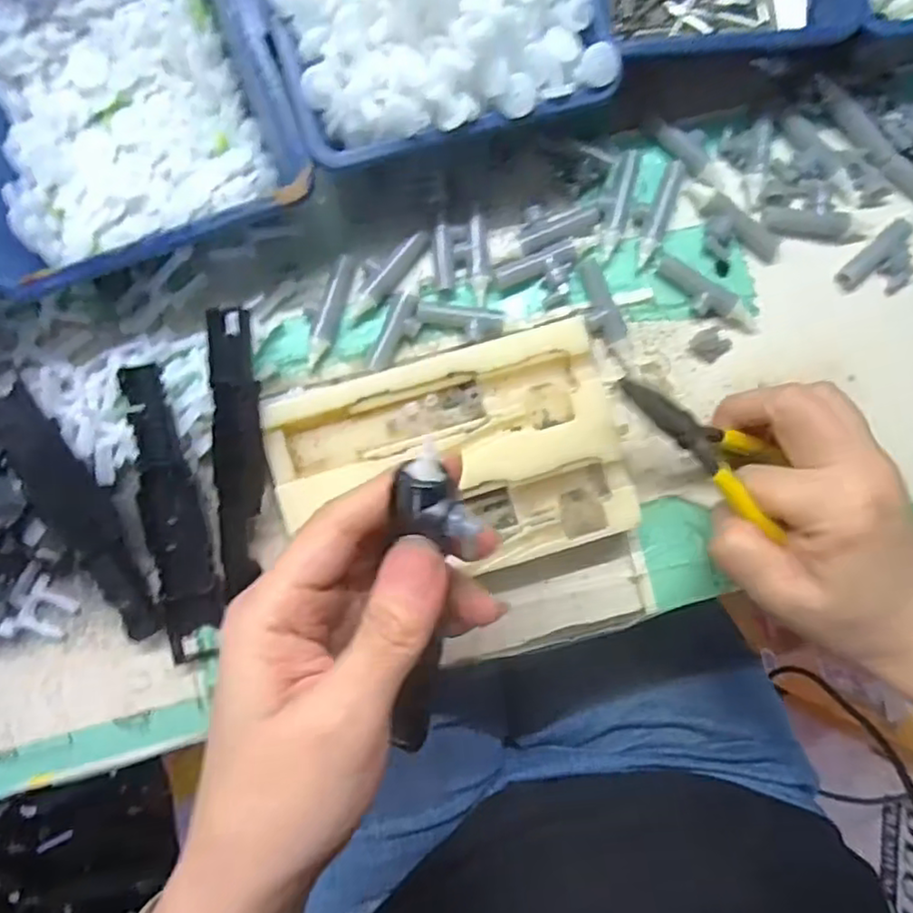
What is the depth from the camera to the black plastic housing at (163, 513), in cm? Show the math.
Opposite edges: (139, 365), (205, 656)
Physical size parallel to the image plane ≈ 12.0 cm
Size in the image = √((205 − 139)² + (656 − 365)²) = 298 px
Focal length ≈ 660 px
Depth = focal length × physical size ÷ size in the image = 660 × 12.0 ÷ 298 = 26.6 cm
